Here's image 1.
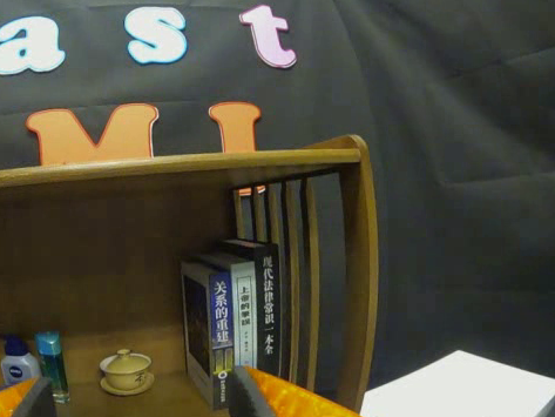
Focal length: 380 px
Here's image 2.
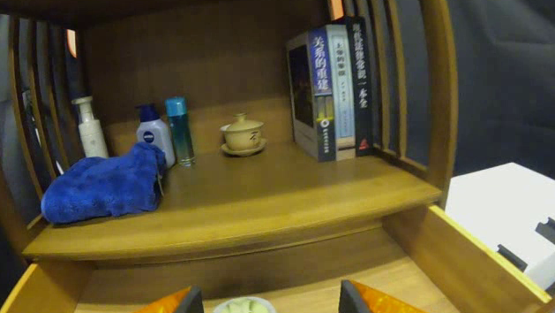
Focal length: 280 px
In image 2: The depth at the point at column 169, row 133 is 51.8 cm.
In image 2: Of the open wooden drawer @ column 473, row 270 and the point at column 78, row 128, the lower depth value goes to the open wooden drawer @ column 473, row 270.
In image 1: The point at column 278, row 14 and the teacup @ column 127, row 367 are 134.6 cm apart.
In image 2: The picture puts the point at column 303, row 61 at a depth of 44.7 cm.
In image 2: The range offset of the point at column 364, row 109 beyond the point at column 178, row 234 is 15.3 cm.
